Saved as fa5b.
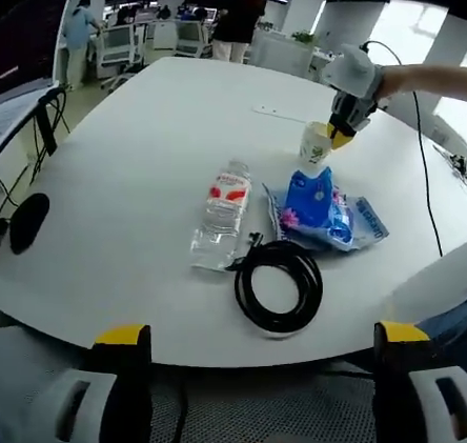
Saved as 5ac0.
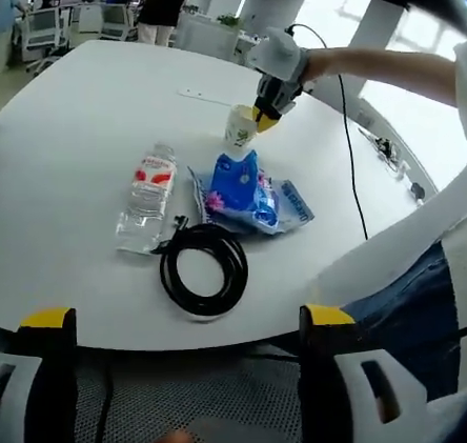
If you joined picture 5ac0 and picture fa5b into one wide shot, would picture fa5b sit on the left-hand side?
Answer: Yes
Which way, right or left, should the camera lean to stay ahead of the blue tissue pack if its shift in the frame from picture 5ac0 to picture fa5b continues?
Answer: Right
